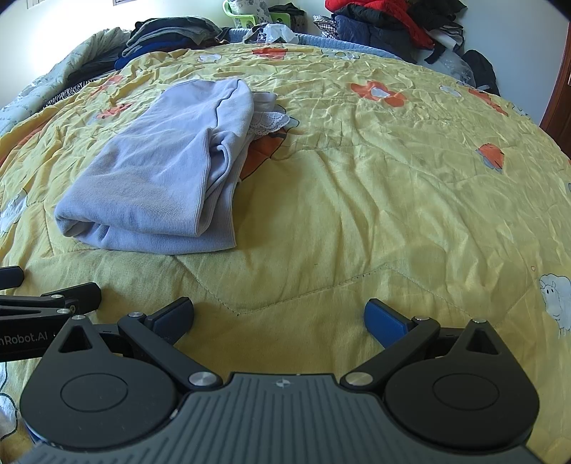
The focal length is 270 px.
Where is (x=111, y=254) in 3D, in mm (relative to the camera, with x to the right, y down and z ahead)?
(-121, 10, 162)

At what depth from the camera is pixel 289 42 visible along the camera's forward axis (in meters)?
0.683

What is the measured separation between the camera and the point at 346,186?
0.209 metres

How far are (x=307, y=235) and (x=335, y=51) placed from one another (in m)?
0.646

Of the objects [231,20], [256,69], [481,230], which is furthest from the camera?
[231,20]

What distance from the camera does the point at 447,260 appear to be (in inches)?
6.47

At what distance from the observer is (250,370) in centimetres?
12.6

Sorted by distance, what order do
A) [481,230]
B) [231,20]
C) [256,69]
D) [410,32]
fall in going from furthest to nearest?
1. [231,20]
2. [410,32]
3. [256,69]
4. [481,230]

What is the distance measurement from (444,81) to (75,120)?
815mm

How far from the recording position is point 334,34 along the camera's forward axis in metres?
1.198

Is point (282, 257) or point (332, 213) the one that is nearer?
point (282, 257)

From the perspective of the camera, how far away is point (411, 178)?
21.9 centimetres

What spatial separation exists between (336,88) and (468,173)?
0.778ft

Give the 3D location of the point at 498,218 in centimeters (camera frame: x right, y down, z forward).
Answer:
(21.1, -2.1, 19.5)

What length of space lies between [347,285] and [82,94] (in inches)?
28.72

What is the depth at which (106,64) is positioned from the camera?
60.3 centimetres

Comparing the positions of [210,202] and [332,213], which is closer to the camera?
[210,202]

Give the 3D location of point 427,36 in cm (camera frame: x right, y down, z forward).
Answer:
(89.1, -125.4, 108.9)

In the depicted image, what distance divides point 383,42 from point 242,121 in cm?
147.1

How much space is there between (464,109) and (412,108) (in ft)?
0.560

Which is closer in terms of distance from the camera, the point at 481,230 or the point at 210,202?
the point at 210,202

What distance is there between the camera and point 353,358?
0.420 feet

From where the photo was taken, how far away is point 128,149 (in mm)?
200
